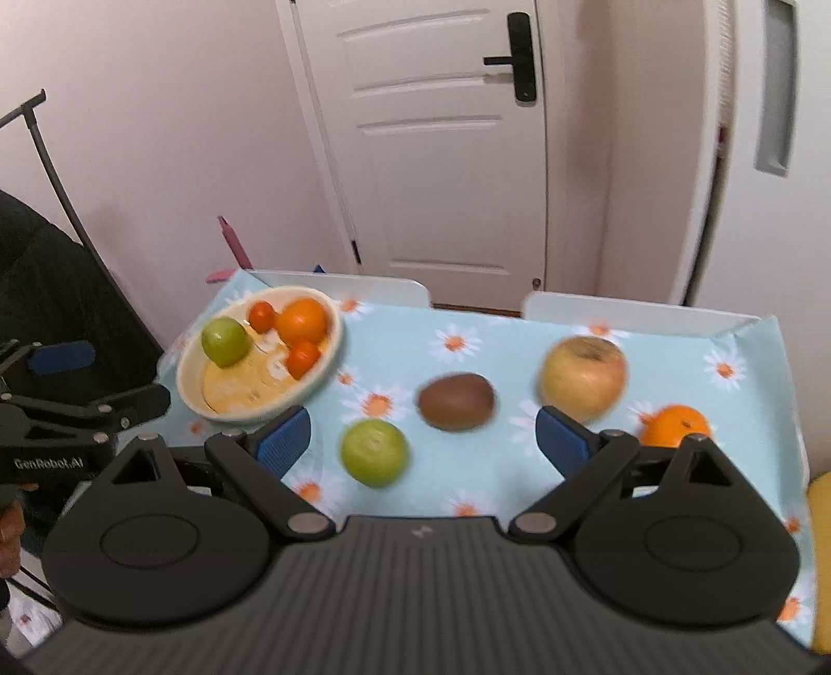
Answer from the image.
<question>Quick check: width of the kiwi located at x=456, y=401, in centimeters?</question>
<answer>about 6.4 centimeters</answer>
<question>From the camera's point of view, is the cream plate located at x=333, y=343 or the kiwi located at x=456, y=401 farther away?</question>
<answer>the cream plate</answer>
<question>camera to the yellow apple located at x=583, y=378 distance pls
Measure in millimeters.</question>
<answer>about 263 millimeters</answer>
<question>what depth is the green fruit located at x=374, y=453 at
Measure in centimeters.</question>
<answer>about 26.0 centimeters</answer>
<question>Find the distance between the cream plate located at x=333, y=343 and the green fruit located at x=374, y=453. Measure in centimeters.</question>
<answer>about 13.6 centimeters</answer>
